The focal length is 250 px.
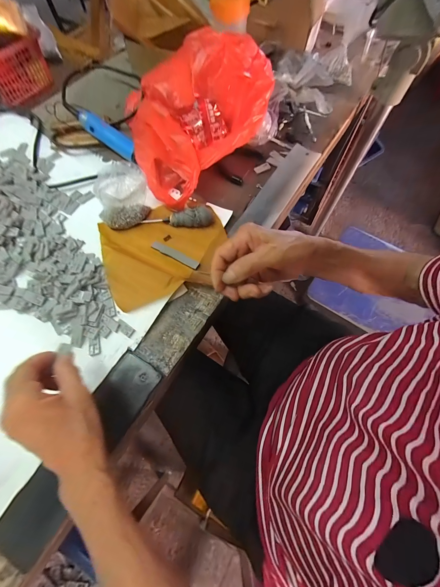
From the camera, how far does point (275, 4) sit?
55.0 centimetres

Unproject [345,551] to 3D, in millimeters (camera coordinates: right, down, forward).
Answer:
(82, 168, 161)

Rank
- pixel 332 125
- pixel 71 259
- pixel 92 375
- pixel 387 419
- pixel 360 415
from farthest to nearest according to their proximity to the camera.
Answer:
pixel 332 125
pixel 71 259
pixel 92 375
pixel 360 415
pixel 387 419

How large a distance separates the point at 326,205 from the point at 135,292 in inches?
27.57

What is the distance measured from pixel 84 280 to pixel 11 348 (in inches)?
5.29

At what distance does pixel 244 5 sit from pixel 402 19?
30.0 centimetres

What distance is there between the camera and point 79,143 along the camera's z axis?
1.644 feet

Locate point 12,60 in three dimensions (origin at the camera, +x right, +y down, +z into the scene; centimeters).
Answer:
(-60.7, -68.0, 72.2)

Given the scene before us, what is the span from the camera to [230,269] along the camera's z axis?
10.13 inches

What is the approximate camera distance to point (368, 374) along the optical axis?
264mm

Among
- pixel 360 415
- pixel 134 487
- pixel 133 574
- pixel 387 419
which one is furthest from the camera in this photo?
pixel 134 487

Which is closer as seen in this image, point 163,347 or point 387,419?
point 387,419

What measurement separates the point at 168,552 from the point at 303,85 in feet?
4.27

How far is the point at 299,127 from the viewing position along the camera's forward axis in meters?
0.51

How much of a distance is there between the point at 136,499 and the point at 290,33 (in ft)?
4.64

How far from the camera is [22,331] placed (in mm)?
350

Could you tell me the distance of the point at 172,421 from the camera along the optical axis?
33.4 cm

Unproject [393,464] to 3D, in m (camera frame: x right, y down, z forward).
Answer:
(0.127, 0.126, 0.182)

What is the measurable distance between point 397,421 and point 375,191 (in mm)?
1642

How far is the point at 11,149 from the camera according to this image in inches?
20.14

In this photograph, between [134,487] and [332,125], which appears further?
[134,487]

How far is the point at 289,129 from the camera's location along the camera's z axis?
507 millimetres

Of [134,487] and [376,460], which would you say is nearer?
[376,460]
